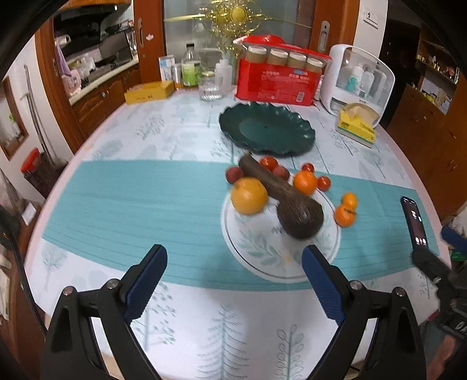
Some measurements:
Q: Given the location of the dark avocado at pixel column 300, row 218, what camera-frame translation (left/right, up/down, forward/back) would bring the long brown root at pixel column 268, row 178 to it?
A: 1.2 inches right, 2.3 inches down, 2.4 inches back
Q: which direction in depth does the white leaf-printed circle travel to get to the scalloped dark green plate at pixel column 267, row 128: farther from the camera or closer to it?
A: Farther
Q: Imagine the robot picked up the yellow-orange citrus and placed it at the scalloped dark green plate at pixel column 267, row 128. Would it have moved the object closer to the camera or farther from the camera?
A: Farther
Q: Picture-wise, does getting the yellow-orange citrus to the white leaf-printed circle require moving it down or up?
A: Down
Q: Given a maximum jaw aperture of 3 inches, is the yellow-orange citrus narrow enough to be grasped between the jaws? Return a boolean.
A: True
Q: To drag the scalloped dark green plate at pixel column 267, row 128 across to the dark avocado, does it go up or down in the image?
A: Down
